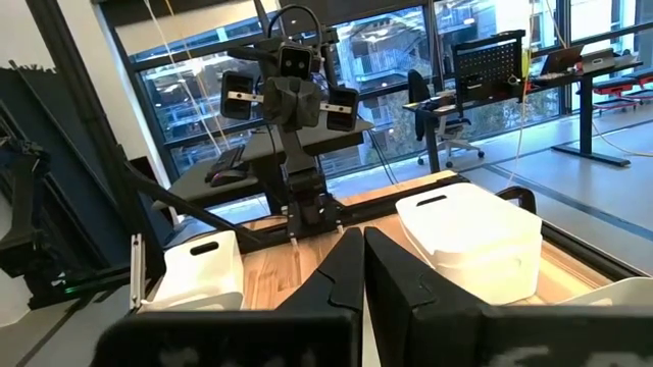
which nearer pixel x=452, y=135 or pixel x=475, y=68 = pixel x=475, y=68
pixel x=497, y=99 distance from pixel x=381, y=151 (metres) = 1.53
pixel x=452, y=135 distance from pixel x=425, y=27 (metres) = 1.18
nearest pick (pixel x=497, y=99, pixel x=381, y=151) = pixel x=497, y=99
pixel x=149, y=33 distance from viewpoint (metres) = 3.13
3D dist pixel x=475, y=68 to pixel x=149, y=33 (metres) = 2.95
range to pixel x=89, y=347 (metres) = 1.87
